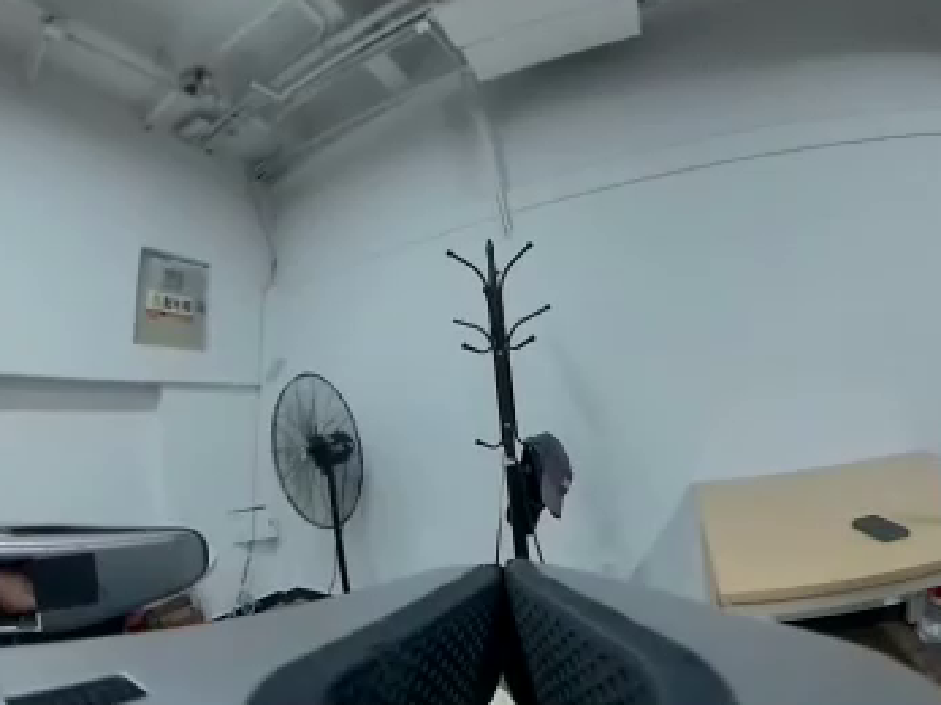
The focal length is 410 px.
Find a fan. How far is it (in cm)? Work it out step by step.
Position in the image: (315, 440)
Edge pixels: (280, 484), (362, 484)
Size in pixels = 362 - 280 = 82 px
Real size ≈ 45.8 cm
Depth = focal length * real size / size in pixels = 410 * 45.8 / 82 = 229.0 cm
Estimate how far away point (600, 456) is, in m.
1.99
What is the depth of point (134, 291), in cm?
213.0
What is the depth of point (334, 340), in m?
2.77
